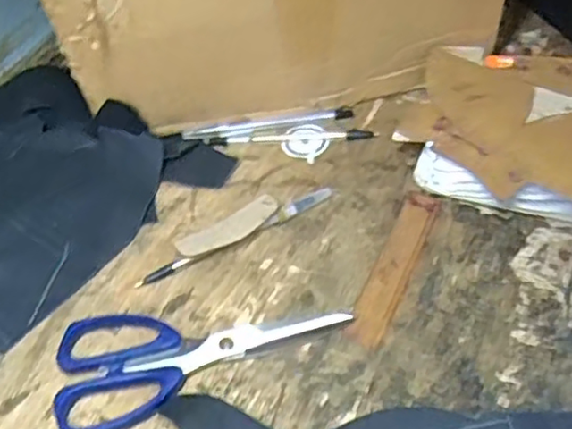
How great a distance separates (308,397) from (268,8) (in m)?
0.273

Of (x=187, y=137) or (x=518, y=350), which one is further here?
(x=187, y=137)

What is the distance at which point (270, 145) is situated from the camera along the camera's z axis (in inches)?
21.56

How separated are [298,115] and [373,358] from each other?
233 mm

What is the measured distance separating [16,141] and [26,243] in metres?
0.120

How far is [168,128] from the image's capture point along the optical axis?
1.823ft

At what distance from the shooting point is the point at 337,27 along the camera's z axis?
49.7 centimetres

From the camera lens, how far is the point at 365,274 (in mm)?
452

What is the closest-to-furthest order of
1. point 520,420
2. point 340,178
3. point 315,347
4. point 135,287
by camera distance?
1. point 520,420
2. point 315,347
3. point 135,287
4. point 340,178

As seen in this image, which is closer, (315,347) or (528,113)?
(315,347)

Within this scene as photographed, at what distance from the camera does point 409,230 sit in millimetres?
476

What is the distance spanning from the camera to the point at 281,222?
48.7 centimetres

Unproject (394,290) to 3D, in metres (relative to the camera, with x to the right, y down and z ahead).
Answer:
(0.073, 0.051, 0.443)

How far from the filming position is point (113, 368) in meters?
0.419

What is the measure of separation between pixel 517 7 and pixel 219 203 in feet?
1.192

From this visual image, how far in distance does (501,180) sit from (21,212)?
36.4 centimetres

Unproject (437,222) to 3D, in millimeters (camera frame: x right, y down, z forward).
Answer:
(110, 6, 476)

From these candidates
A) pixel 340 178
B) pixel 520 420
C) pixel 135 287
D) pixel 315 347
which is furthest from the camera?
pixel 340 178

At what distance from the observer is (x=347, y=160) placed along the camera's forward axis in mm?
530

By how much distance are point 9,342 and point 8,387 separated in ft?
0.118

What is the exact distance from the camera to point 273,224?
19.15 inches

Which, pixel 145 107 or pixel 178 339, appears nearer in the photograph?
pixel 178 339

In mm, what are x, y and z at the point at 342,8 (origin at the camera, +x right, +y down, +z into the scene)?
(42, -153, 481)
